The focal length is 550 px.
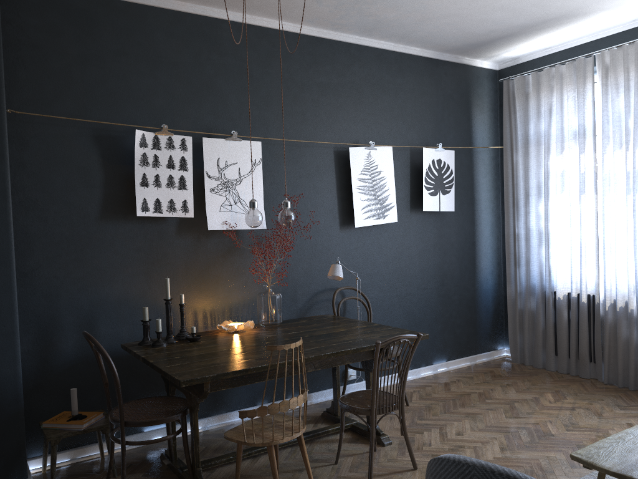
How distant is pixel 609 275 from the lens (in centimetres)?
458

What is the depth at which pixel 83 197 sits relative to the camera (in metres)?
3.51

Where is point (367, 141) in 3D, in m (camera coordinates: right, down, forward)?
(0.41, -0.91, 4.75)

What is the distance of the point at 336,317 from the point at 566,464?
1.79 m

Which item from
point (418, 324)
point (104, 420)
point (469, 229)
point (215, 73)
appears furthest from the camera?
point (469, 229)

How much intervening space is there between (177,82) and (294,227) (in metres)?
1.37

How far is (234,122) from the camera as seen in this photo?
407cm

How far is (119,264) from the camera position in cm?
363

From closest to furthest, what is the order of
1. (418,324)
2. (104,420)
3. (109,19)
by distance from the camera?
(104,420) < (109,19) < (418,324)

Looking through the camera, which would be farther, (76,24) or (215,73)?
(215,73)

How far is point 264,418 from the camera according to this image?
10.0 feet

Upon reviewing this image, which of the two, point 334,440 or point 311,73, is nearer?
point 334,440

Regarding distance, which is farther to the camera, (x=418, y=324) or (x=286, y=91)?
(x=418, y=324)

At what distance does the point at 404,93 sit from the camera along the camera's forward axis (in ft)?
16.3

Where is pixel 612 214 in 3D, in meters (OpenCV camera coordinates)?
(2.43, -0.28, 4.58)

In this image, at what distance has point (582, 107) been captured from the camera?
186 inches

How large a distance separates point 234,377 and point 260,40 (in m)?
2.55

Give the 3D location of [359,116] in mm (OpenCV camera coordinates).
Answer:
(347, -1122, 4699)

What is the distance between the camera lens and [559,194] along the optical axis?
16.2 feet

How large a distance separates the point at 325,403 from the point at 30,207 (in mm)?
2583

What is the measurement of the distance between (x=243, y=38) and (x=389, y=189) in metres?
1.70

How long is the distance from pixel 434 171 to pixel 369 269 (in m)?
1.11

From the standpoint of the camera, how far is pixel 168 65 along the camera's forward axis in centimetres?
380
